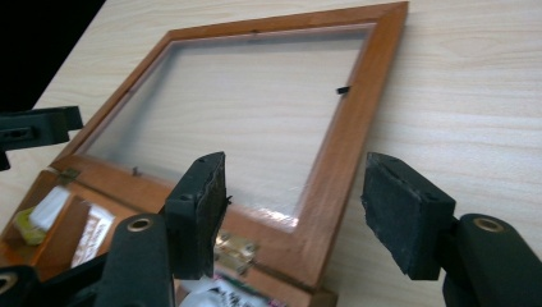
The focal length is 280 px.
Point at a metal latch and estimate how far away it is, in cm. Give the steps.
Pixel: (235, 248)
Opposite edges: (227, 267), (239, 237)
Apparent size = √((239 - 227)² + (267 - 237)²) = 32 px
Physical size ≈ 1.5 cm
Distance = focal length × physical size / apparent size = 280 × 1.5 / 32 = 13.1 cm
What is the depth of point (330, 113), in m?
0.200
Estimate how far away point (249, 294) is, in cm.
12.2
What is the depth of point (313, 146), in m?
0.194
